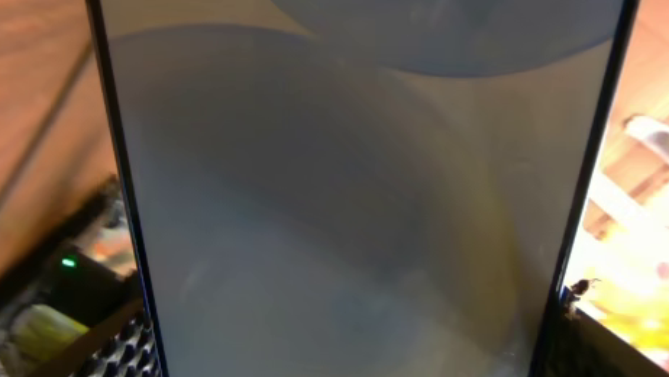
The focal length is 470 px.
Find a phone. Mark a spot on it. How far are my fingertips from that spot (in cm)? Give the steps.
Where the fingertips would meet: pixel (325, 324), depth ~ 9.5 cm
Phone: pixel (362, 50), depth ~ 6.8 cm
Ahead = object depth - fingertip depth = 6.8 - 9.5 = -2.7 cm
Right of the fingertips ~ 0.6 cm
Down from the fingertips ~ -4.9 cm
Total distance = sqrt(ahead**2 + right**2 + down**2) = sqrt((-2.7)**2 + 0.6**2 + (-4.9)**2) = 5.6 cm
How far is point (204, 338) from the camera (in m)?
0.090
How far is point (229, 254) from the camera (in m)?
0.082
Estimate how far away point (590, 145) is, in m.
0.072
